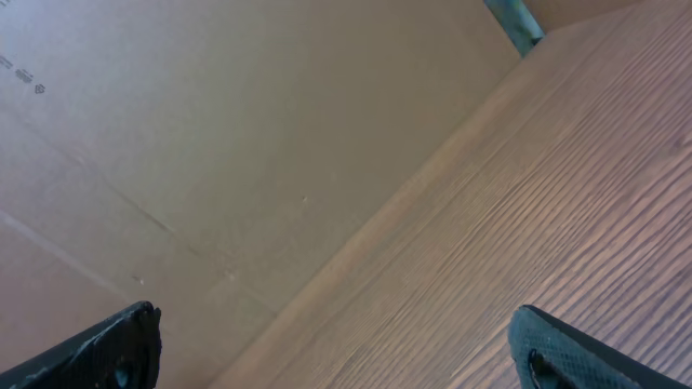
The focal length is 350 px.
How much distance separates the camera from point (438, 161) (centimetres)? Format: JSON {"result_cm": 59.5}
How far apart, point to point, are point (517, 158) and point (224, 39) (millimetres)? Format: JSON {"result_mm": 459}
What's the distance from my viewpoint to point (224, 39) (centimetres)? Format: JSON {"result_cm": 54.3}
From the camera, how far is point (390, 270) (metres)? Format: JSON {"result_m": 0.468}
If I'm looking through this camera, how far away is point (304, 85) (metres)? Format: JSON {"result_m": 0.579}
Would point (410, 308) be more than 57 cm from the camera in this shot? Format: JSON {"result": false}
